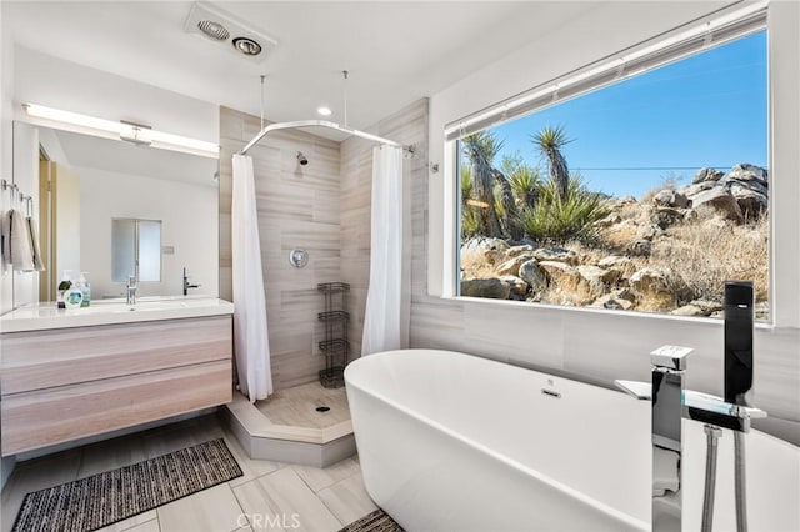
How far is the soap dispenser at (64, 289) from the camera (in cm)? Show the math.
Endpoints: (69, 270), (57, 308)
Actual span ~ 25.8 cm
Span in pixels = sqrt((69 - 57)**2 + (308 - 270)**2) = 40 px
Focal length ~ 340 px
Distance from the camera = focal length * actual span / span in pixels = 340 * 25.8 / 40 = 219.3 cm
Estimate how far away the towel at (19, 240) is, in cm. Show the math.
Endpoints: (13, 209), (20, 271)
Actual span ~ 34.0 cm
Span in pixels = sqrt((20 - 13)**2 + (271 - 209)**2) = 62 px
Distance from the camera = focal length * actual span / span in pixels = 340 * 34.0 / 62 = 186.5 cm
